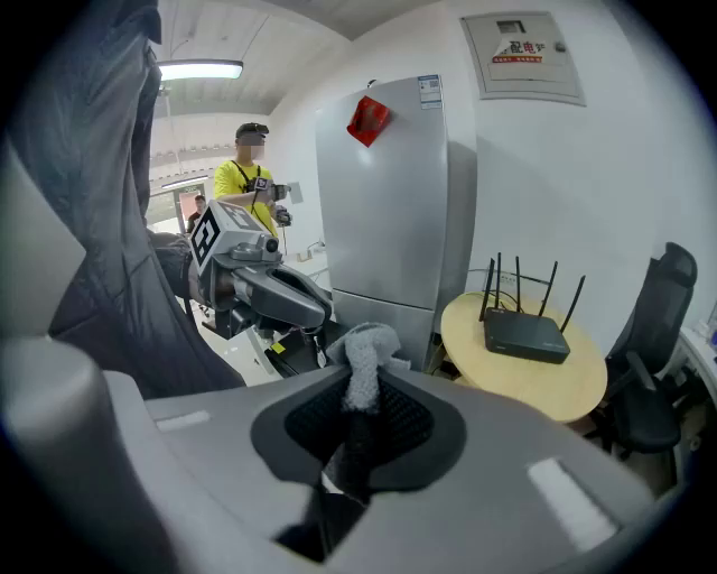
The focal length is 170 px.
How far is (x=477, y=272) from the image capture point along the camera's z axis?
0.714 metres

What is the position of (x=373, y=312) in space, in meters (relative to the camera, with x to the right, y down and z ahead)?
(0.061, 0.129, 0.750)

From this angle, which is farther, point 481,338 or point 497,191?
point 497,191

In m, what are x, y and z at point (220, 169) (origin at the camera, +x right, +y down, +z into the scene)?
(-0.821, -0.668, 0.710)

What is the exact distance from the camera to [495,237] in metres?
0.607

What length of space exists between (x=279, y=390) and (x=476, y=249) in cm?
87.1

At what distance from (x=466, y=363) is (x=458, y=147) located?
41.06 inches

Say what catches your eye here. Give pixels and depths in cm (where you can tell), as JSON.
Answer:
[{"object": "tall grey cabinet", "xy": [392, 192], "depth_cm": 51.7}, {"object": "grey cloth", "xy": [366, 351], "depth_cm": 10.3}, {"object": "yellow shirt", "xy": [226, 179]}, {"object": "router", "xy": [527, 335]}]

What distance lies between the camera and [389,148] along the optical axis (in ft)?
1.500

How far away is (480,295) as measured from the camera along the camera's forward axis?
1.991 feet

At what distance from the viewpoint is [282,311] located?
0.497ft

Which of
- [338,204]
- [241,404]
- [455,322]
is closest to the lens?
[241,404]

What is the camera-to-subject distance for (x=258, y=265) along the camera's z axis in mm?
178

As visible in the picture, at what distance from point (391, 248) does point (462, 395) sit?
573mm

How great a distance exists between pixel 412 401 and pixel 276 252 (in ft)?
0.700

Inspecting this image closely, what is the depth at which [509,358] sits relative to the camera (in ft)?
1.067

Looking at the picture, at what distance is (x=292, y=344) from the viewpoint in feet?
2.413

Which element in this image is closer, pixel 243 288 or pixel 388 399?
pixel 388 399
